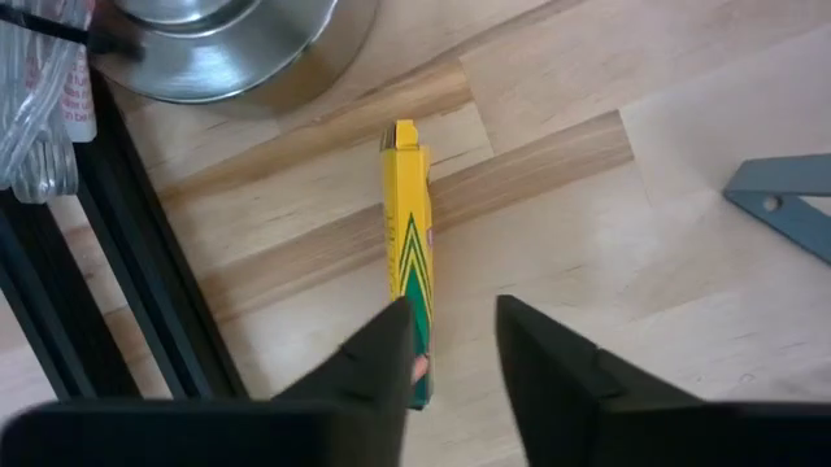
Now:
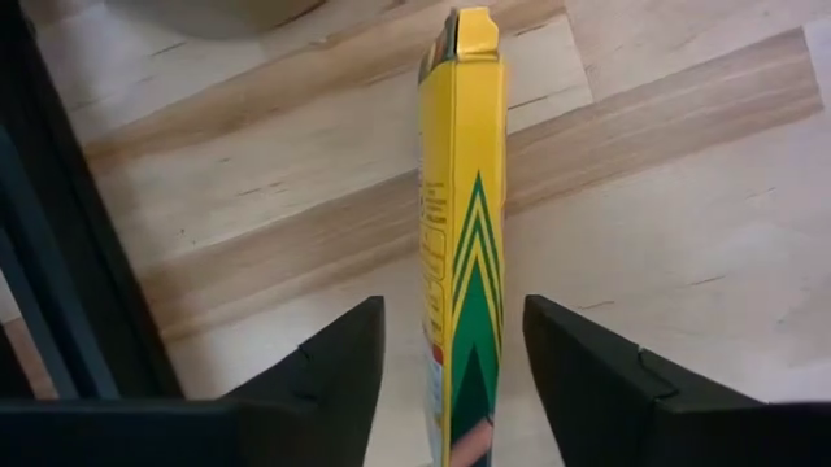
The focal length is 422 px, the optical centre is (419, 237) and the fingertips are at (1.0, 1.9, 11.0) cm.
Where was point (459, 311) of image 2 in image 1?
[405, 291]
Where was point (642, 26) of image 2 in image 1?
[522, 108]
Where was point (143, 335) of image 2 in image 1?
[204, 318]
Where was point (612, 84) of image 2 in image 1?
[506, 145]
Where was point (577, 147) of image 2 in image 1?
[487, 184]
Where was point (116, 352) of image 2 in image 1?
[191, 328]
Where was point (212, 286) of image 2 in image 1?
[248, 283]
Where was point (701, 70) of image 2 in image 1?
[561, 135]
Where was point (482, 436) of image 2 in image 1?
[425, 361]
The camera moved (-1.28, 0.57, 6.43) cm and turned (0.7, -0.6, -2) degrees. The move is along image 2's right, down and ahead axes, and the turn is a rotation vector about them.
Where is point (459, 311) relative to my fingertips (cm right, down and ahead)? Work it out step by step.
In image 1: (405, 291)
Lens distortion: small
Corrected for the turn = (405, 291) rotated by (-0.7, 0.6, 2) degrees = (407, 296)
Shift in x = 407 − 459 = -52 px
Pixels from centre = 407 − 419 = -12 px
Depth = (focal length × move right − pixels from centre × move ahead) / shift = (422 × (-1.28) − (-12) × 6.43) / (-52) = (-540.16 − (-77.16)) / (-52) = -463 / (-52) = 8.9 cm
Right of the camera = (x − centre x) × depth / focal length = (459 − 419) × 8.9 / 422 = 0.8 cm
Down from the camera = (y − centre y) × depth / focal length = (311 − 237) × 8.9 / 422 = 1.6 cm
Offset = (right, down, depth) − fingertips = (0.8, 1.6, 8.9) − (1.0, 1.9, 11.0) = (-0.2, -0.3, -2.1) cm
Would the fingertips close on that exact spot? maybe
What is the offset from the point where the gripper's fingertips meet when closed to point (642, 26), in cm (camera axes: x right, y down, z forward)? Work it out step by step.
In image 1: (522, 108)
Lens distortion: small
Corrected for the turn = (522, 108) rotated by (-0.7, 0.6, 2) degrees = (531, 117)
Shift in x = 531 − 642 = -111 px
Pixels from centre = 531 − 419 = 112 px
Depth = (focal length × move right − pixels from centre × move ahead) / shift = (422 × (-1.28) − 112 × 6.43) / (-111) = (-540.16 − 720.16) / (-111) = -1260.32 / (-111) = 11.4 cm
Right of the camera = (x − centre x) × depth / focal length = (642 − 419) × 11.4 / 422 = 6.0 cm
Down from the camera = (y − centre y) × depth / focal length = (26 − 237) × 11.4 / 422 = -5.7 cm
Offset = (right, down, depth) − fingertips = (6.0, -5.7, 11.4) − (1.0, 1.9, 11.0) = (5.0, -7.6, 0.4) cm
Would the fingertips close on that exact spot? no
